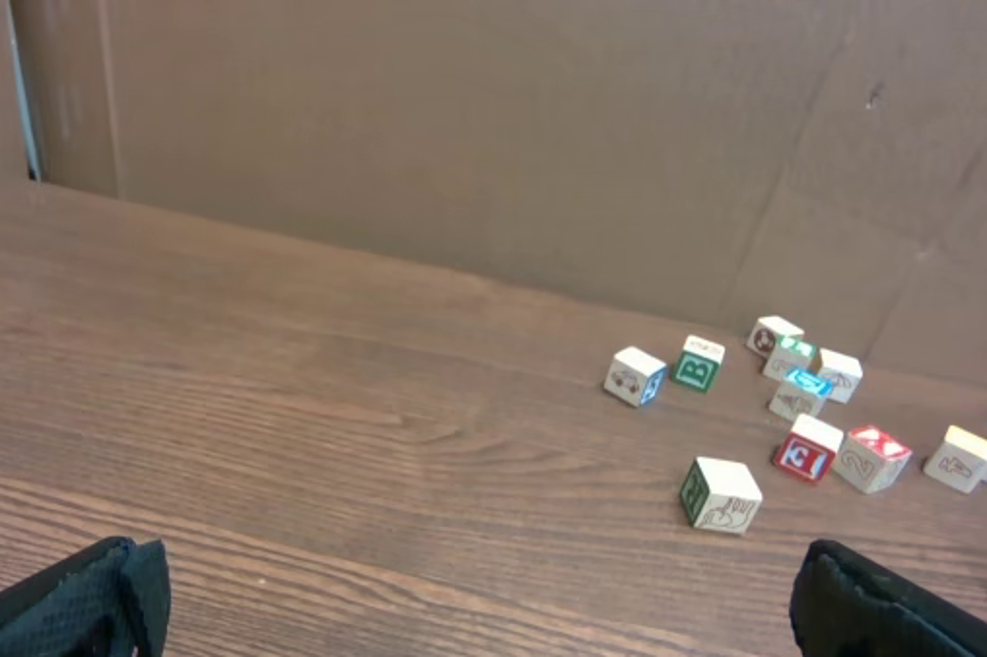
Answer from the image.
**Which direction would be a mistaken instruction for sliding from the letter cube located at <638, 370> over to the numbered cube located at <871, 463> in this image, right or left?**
left

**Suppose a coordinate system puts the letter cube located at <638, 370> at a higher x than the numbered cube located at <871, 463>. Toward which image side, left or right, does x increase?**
left

